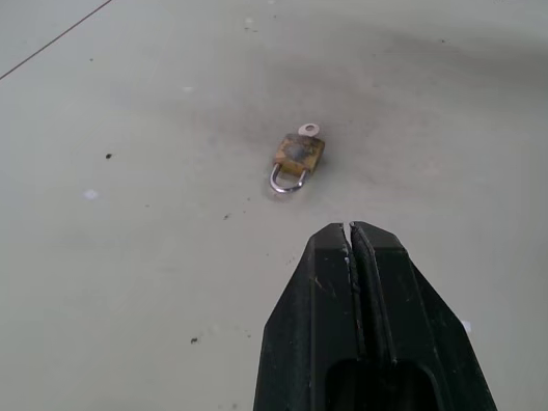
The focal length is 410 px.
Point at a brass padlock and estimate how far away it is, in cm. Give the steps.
Pixel: (299, 154)
Endpoints: (278, 149), (315, 167)
Apparent size = √((315 − 278)² + (167 − 149)²) = 41 px
Actual size ≈ 2.3 cm
Depth = focal length × actual size / apparent size = 410 × 2.3 / 41 = 23.0 cm
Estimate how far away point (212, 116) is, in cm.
24.7
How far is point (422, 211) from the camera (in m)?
0.224
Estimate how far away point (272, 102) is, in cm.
26.1
